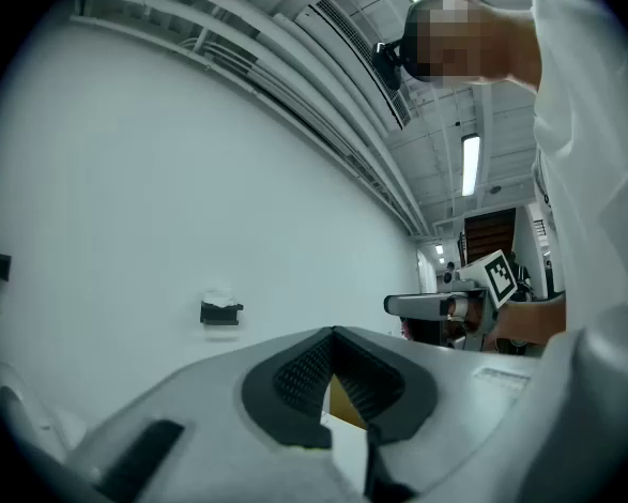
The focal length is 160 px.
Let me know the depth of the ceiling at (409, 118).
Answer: 113.4 cm
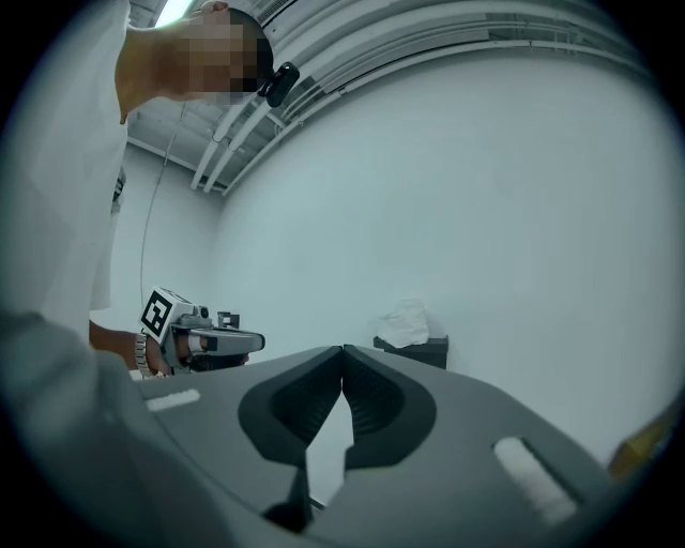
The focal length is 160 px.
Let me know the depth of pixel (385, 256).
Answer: 49.8 cm
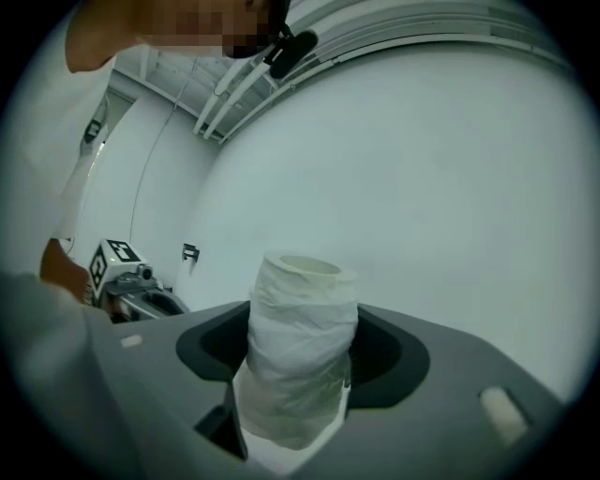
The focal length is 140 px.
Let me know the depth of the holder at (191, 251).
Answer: 94.0 cm
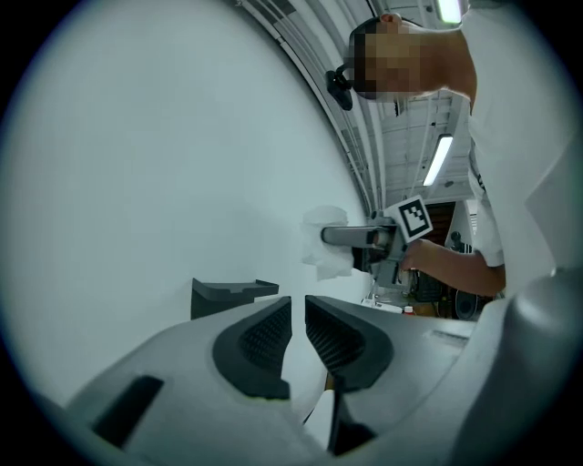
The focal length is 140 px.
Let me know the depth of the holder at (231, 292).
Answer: 20.9 cm
